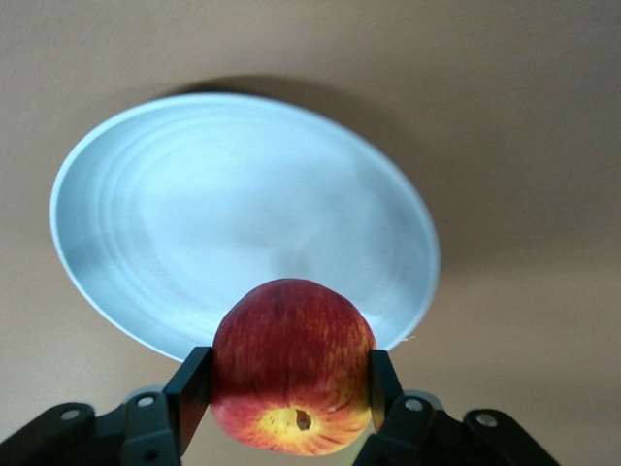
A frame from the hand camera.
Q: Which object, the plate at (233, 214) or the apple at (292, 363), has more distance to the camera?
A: The plate
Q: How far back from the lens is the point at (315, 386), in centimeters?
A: Around 13.4 centimeters
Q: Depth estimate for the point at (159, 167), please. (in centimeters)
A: Around 18.6 centimeters
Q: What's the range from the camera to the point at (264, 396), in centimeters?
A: Around 13.5 centimeters
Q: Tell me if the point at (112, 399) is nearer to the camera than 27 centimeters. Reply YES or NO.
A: NO
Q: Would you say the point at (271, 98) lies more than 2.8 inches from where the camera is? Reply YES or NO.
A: YES
